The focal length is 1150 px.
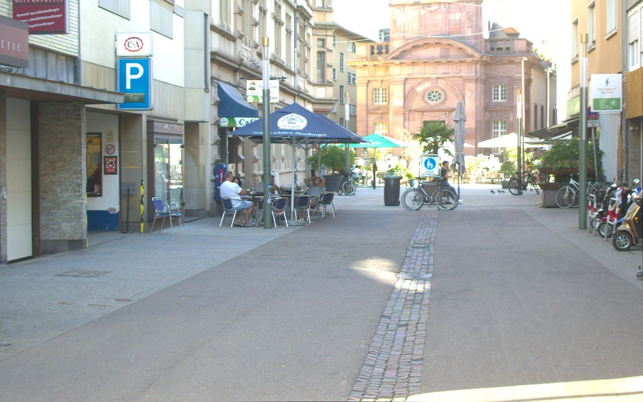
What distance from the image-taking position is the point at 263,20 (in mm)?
38748

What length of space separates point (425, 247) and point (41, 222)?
7.10 metres

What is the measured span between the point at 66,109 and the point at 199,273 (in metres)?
5.33

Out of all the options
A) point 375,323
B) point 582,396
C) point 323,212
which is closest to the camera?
point 582,396

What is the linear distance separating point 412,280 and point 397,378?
26.4 ft

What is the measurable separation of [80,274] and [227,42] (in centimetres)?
1819

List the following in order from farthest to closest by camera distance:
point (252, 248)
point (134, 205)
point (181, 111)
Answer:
point (181, 111) > point (134, 205) > point (252, 248)

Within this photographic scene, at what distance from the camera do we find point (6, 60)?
1420 cm

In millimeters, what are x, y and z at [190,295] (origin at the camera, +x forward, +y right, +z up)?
(13603, -1533, -1159)

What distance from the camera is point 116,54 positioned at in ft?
72.2

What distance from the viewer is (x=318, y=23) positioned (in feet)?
177

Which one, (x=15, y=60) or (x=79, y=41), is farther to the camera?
(x=79, y=41)

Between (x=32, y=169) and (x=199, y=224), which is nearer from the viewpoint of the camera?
(x=32, y=169)

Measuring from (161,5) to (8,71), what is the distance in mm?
9182

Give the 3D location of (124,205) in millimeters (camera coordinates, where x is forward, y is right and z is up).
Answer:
(24868, -4219, -185)

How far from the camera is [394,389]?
8312 millimetres

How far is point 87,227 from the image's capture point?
2006 centimetres

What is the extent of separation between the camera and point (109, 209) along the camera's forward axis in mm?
24882

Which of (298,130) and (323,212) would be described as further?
(323,212)

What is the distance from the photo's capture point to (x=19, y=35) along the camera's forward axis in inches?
586

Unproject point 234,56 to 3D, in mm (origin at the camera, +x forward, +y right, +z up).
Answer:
(32813, -2416, 3978)

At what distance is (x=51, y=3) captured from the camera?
1659 centimetres

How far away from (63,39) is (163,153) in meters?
6.67
